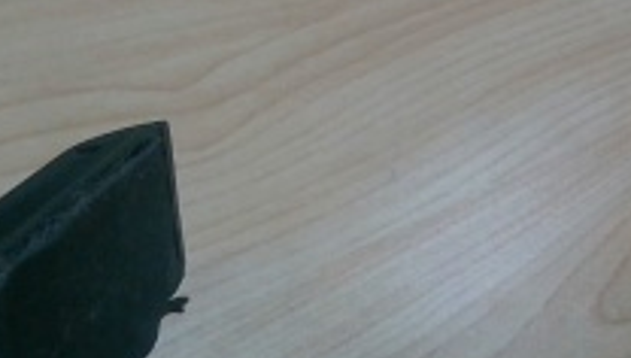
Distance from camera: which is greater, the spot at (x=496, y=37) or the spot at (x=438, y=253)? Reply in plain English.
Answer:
The spot at (x=496, y=37) is the more distant one.
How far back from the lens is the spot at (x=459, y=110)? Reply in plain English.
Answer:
Roughly 19.1 cm.
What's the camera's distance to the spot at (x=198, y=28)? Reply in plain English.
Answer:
21.4 cm from the camera.
